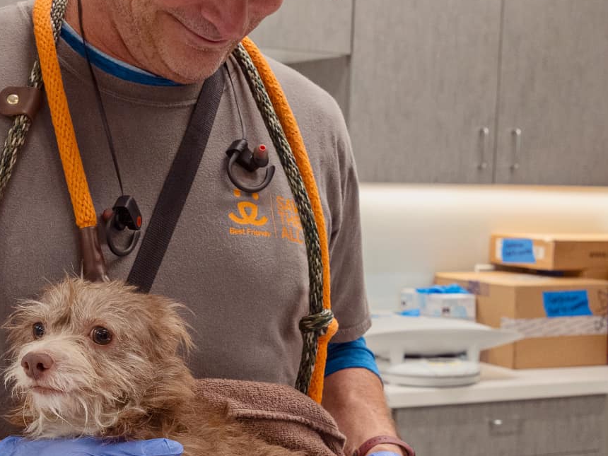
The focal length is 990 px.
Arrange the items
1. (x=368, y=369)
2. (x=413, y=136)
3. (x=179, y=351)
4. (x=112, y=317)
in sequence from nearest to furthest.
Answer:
(x=112, y=317), (x=179, y=351), (x=368, y=369), (x=413, y=136)

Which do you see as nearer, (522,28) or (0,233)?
(0,233)

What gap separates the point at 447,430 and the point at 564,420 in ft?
1.77

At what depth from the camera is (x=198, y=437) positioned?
1132 mm

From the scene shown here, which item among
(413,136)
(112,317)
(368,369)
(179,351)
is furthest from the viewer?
(413,136)

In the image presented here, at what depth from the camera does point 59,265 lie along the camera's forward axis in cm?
125

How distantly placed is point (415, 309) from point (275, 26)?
4.35ft

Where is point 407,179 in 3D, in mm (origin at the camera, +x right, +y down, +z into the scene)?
(390, -185, 3927)

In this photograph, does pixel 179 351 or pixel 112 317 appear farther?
pixel 179 351

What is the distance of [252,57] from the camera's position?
1505mm

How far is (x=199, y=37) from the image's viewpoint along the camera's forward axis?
131 cm

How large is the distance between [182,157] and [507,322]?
9.23 feet

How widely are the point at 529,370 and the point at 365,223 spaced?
2.96 ft

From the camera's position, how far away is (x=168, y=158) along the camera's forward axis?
1359 mm

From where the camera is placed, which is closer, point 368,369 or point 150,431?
point 150,431

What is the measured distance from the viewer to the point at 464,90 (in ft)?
13.3

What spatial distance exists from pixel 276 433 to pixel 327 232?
0.38 metres

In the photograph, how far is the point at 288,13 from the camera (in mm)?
3680

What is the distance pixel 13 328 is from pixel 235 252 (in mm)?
335

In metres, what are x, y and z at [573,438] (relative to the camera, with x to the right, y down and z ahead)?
(0.99, 0.79, 3.83)

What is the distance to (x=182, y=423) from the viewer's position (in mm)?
1133

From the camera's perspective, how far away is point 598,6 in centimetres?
434

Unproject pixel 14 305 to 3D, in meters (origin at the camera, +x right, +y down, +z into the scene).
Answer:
(-0.37, 0.10, 1.23)
